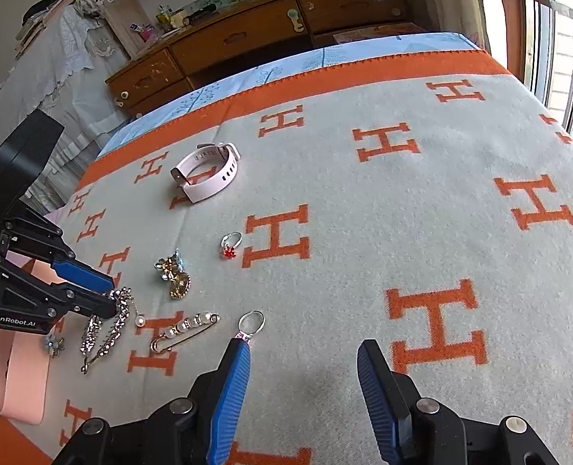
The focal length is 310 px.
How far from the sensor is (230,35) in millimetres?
909

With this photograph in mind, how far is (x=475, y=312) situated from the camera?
0.410 feet

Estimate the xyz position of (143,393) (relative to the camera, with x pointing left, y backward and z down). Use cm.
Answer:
(9.6, -16.3, 10.1)

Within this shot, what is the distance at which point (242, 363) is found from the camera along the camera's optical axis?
0.101 m

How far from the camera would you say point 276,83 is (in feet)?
1.203

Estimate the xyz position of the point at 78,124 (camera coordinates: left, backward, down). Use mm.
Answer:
(947, -1103, -526)

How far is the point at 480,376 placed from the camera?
106 millimetres

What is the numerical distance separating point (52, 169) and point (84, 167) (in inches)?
8.95

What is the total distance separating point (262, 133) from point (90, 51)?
1381mm

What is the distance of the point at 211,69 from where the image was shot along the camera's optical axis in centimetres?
105.5

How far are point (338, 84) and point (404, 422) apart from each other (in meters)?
0.327

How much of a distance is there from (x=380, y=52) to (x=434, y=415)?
0.416m

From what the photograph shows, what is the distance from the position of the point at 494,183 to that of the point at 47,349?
413 millimetres

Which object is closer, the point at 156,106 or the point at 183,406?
the point at 183,406

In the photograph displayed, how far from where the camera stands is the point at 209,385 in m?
0.083

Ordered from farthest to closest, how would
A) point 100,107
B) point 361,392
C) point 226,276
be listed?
point 100,107
point 226,276
point 361,392

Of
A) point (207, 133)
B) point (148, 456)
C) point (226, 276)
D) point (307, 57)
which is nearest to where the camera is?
point (148, 456)

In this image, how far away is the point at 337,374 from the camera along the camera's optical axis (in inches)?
5.22

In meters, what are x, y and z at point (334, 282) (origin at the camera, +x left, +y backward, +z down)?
(-0.026, -0.164, 0.027)

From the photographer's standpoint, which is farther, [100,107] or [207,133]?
[100,107]

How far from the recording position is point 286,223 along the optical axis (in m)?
0.204

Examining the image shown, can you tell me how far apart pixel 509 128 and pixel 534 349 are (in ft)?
0.583

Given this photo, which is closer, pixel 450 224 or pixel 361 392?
pixel 361 392
